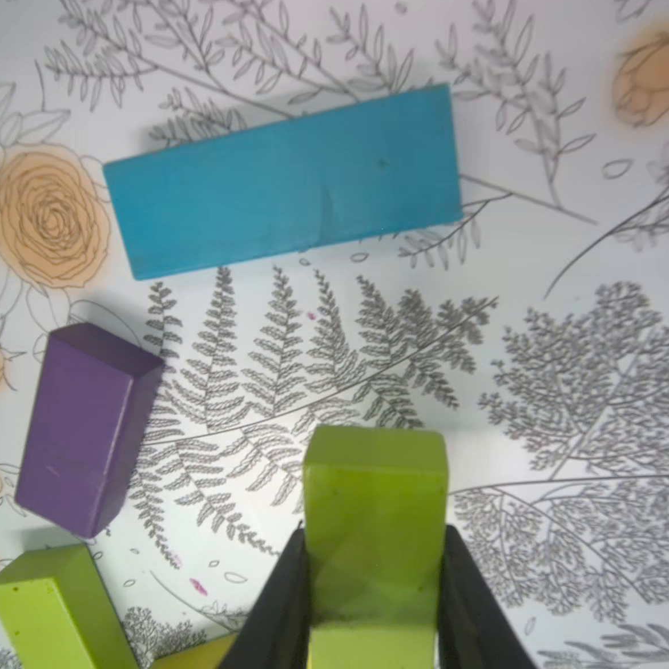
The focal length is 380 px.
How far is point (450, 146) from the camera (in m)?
0.090
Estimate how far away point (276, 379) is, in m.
0.123
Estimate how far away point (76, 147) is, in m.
0.114
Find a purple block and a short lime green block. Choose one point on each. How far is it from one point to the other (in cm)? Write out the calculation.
Purple block: pixel (101, 377), depth ≈ 11.3 cm
Short lime green block: pixel (48, 596), depth ≈ 13.5 cm
Offset in the image plane ≈ 8.2 cm
Depth offset = 13.5 − 11.3 = 2.2 cm
Straight-line distance = √(offset in the image plane² + depth offset²) = √(8.2² + 2.2²) = 8.5 cm
